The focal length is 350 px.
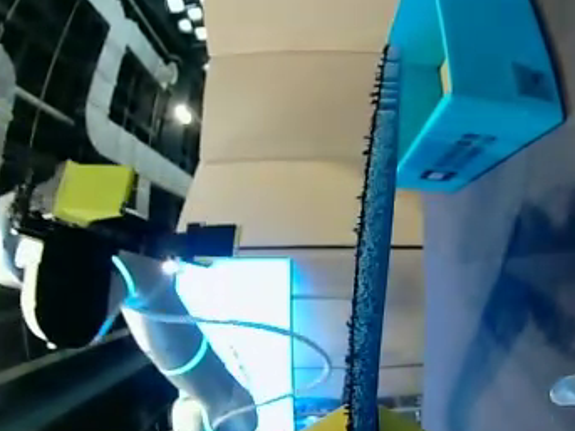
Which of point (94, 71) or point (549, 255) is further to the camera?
point (94, 71)

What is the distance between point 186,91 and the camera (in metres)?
6.10

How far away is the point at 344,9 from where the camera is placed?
2032 mm

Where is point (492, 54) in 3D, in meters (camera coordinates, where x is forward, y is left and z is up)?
(0.306, -0.203, 0.185)

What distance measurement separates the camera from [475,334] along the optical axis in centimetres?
50.8

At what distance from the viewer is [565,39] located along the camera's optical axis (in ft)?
0.88

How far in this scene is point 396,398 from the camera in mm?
1850

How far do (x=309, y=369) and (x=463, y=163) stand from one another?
1677 mm

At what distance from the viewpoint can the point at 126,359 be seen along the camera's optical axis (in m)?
4.92

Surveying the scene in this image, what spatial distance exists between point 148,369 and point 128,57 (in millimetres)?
5100

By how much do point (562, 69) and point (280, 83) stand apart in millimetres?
2234

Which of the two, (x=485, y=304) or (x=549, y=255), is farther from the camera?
(x=485, y=304)

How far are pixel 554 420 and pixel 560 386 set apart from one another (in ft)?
0.97

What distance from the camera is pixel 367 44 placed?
2275mm

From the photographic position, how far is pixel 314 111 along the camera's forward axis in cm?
233.0

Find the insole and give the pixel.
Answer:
(371, 285)

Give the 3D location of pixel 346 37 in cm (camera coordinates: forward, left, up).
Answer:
(224.1, -34.0, 126.1)

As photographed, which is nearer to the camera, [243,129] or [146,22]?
[243,129]
